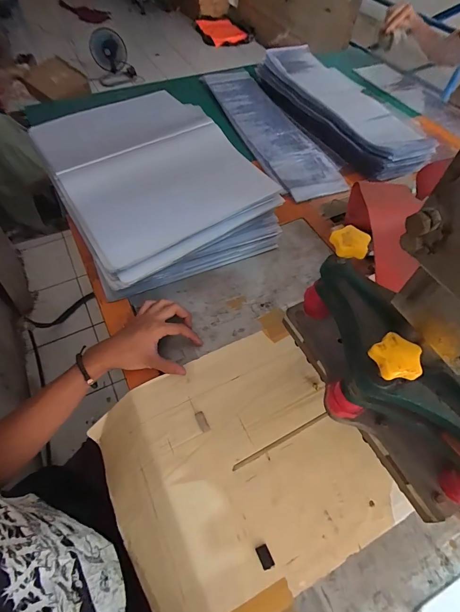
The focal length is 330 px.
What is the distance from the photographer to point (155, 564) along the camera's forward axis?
1.297 ft

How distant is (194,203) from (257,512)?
0.49 meters

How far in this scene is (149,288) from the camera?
573 mm

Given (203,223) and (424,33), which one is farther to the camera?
(424,33)

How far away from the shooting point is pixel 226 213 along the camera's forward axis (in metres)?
0.56

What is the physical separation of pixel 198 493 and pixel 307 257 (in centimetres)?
45.3

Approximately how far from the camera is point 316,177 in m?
0.74

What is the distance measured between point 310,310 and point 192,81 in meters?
0.94

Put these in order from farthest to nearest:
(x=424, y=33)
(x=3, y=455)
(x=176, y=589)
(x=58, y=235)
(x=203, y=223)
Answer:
(x=58, y=235) → (x=424, y=33) → (x=203, y=223) → (x=3, y=455) → (x=176, y=589)

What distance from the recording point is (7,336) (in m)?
1.10

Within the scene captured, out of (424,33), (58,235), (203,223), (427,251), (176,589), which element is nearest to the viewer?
(427,251)

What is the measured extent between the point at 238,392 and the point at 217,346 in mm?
83

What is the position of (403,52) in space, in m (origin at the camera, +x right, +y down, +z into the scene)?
(0.727, -1.066, 1.368)

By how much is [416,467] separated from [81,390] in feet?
1.36

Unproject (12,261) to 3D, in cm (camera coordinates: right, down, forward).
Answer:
(-96.7, -19.6, 144.7)

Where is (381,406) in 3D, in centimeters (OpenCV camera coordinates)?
(13.6, 9.0, 29.2)

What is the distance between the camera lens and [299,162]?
0.78 meters

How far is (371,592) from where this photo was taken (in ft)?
1.19

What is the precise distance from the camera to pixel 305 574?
1.212 ft

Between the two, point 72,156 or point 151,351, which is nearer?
point 151,351

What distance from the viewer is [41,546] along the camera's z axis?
0.983 ft

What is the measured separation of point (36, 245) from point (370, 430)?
1758 millimetres

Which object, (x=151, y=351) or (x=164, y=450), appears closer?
(x=164, y=450)
